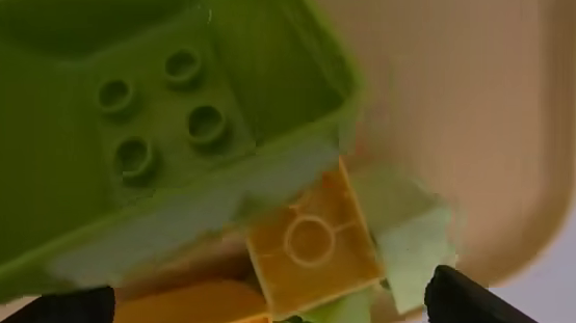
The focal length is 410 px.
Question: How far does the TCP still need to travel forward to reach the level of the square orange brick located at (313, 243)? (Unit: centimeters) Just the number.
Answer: 1.6

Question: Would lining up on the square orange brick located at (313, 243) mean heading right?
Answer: yep

